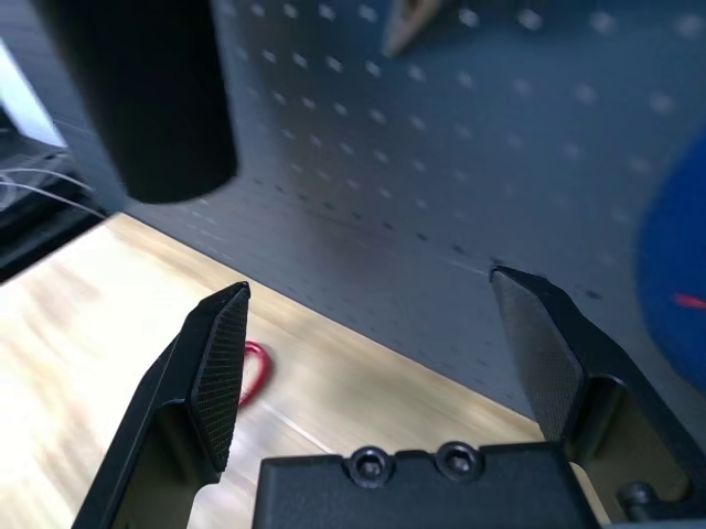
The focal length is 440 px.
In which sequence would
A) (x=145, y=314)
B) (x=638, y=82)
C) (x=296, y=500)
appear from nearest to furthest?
(x=296, y=500)
(x=638, y=82)
(x=145, y=314)

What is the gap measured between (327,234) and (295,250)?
5.4 centimetres

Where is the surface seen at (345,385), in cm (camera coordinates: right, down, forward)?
(-0.3, 9.8, 35.9)

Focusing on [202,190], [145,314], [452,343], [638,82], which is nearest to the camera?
[638,82]

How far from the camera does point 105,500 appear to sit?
0.216 feet

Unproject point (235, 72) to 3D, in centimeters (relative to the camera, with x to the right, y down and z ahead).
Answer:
(-7.1, -12.1, 27.0)

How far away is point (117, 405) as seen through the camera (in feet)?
1.213

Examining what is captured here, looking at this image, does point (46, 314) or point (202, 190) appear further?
point (46, 314)

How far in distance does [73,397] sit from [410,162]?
0.358 meters

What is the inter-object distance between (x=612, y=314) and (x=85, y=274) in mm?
523

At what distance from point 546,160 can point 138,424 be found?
0.184m

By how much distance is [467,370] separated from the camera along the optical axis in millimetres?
327

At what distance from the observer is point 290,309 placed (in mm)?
423

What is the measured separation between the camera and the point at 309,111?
25.4 cm

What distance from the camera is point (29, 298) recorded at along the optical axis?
48.1 cm

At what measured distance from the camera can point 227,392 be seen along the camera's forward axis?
107 mm

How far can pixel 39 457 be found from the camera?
0.345 m

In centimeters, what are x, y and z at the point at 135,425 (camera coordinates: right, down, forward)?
(-3.9, 2.9, 7.8)

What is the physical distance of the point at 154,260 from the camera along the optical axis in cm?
50.5

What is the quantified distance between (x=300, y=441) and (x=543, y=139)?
26.4 cm

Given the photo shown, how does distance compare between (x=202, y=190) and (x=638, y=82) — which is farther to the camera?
(x=202, y=190)

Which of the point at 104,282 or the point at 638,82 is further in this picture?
the point at 104,282

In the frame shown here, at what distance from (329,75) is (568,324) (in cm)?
18.8
